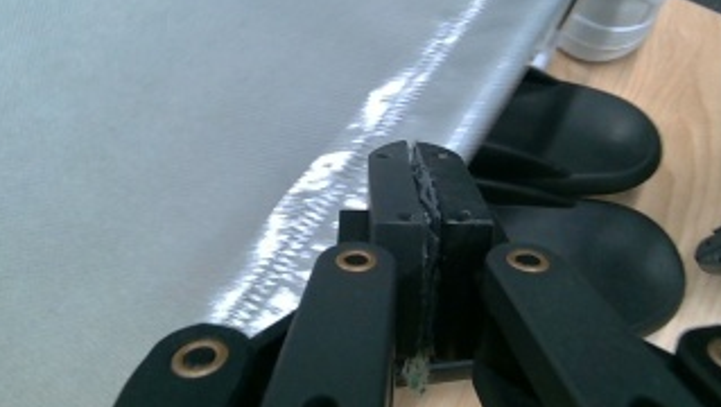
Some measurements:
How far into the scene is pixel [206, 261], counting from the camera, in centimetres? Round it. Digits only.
13
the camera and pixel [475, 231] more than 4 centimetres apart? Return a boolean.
true
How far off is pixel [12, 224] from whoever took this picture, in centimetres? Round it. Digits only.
14
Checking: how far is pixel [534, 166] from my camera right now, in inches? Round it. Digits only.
12
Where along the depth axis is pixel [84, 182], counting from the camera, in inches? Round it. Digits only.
6
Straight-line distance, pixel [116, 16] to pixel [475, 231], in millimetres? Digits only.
148
